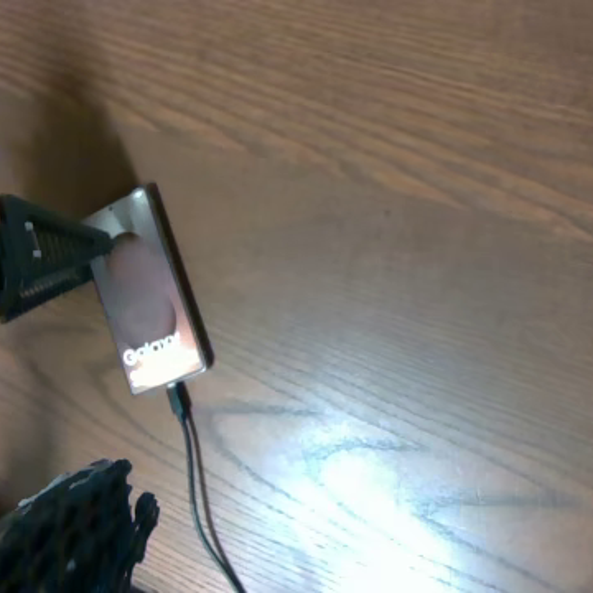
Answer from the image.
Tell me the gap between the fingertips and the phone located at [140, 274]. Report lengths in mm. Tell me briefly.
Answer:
roughly 401 mm
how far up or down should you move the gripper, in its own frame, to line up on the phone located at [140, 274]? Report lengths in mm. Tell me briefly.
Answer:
Go 97 mm down.
